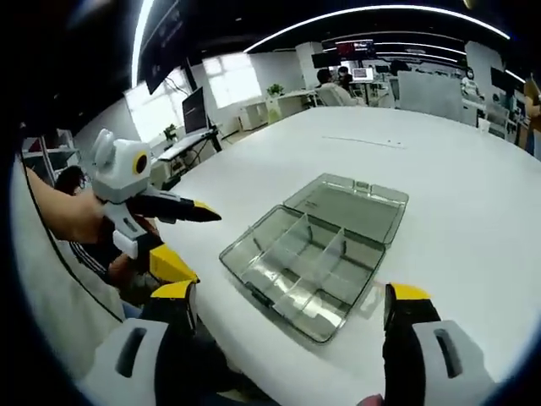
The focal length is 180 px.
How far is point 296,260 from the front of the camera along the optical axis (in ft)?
0.717

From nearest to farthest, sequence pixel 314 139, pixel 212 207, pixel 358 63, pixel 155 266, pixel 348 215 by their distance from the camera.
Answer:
pixel 155 266, pixel 348 215, pixel 212 207, pixel 314 139, pixel 358 63

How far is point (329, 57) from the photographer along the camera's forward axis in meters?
2.596

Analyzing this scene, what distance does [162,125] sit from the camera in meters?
3.111

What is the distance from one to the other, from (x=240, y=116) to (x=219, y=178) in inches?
181.66

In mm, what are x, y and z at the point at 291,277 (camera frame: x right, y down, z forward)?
(9, 90, 215)

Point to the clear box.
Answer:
(317,254)

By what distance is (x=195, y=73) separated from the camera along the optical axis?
3169 mm

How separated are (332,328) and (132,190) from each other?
10.69 inches

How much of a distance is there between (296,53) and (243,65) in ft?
7.264

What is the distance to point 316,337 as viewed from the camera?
0.145 meters

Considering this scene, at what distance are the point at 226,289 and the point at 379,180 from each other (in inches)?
13.11

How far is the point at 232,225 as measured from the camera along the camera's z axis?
0.327 m

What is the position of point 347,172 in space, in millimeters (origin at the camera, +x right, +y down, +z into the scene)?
(140, -74, 369)

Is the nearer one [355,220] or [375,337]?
[375,337]

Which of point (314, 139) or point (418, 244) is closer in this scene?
point (418, 244)

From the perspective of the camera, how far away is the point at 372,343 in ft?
0.398

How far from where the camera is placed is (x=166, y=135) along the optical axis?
2176 mm
